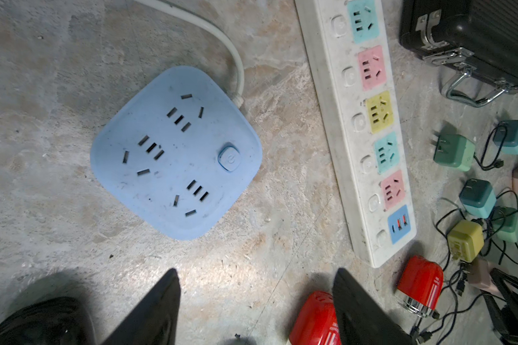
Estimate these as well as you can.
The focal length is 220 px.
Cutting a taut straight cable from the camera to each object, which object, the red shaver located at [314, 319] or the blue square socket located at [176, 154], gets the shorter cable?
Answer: The blue square socket.
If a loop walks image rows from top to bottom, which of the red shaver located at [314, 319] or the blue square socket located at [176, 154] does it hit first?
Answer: The blue square socket.
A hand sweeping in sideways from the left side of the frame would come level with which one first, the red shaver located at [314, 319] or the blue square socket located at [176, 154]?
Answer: The blue square socket.
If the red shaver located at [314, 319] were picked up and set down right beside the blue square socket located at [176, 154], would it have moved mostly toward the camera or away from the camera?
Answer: Toward the camera.
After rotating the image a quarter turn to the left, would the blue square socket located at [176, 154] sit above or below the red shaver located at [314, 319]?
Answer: Below.
